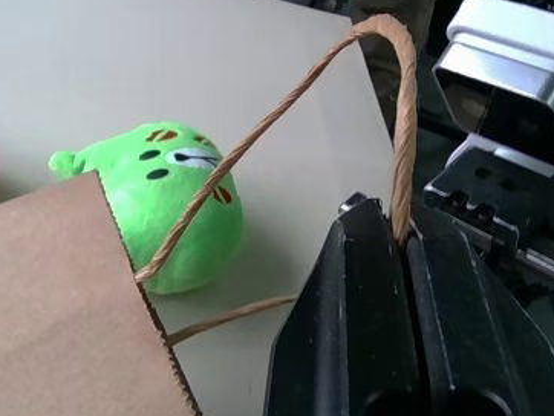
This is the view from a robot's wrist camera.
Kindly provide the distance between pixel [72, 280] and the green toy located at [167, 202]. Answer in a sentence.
My estimate is 13.8 centimetres.
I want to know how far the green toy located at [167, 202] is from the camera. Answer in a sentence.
The green toy located at [167, 202] sits about 27.4 centimetres away.
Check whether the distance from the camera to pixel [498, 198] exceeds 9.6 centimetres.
yep
